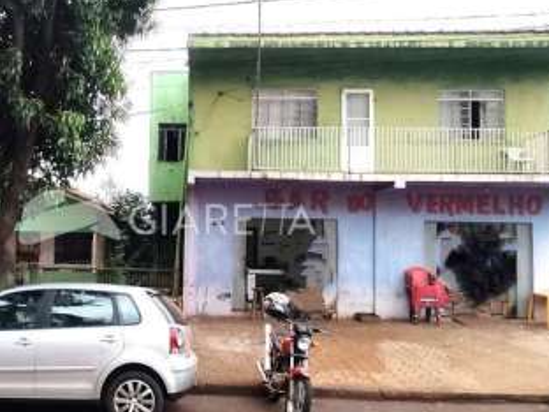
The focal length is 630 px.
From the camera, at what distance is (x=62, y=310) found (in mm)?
6079

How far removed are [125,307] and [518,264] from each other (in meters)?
11.3

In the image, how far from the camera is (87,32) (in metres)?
7.83

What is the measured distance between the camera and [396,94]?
14893mm

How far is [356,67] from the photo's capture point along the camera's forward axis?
48.1ft

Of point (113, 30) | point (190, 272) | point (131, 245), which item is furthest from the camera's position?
point (131, 245)

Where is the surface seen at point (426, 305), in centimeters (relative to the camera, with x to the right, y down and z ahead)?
(312, 210, 1391)

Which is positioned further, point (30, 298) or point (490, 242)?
point (490, 242)

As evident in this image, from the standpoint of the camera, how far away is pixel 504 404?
323 inches

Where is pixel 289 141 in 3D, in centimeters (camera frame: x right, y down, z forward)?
(28, -141, 1407)

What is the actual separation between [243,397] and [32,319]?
9.54 ft

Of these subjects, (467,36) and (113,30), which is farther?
(467,36)

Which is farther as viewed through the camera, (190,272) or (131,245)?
(131,245)

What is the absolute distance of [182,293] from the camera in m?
14.3

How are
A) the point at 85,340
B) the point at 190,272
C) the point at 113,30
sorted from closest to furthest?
1. the point at 85,340
2. the point at 113,30
3. the point at 190,272

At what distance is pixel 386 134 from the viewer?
14.4 meters

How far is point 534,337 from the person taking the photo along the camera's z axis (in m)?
12.6

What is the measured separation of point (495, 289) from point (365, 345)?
5556 mm

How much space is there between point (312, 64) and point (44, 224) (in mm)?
8847

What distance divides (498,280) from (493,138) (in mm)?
3220

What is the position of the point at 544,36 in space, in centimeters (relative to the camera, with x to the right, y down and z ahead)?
(546, -351, 1418)

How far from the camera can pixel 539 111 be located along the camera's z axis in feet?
49.8

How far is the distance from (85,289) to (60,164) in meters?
4.47
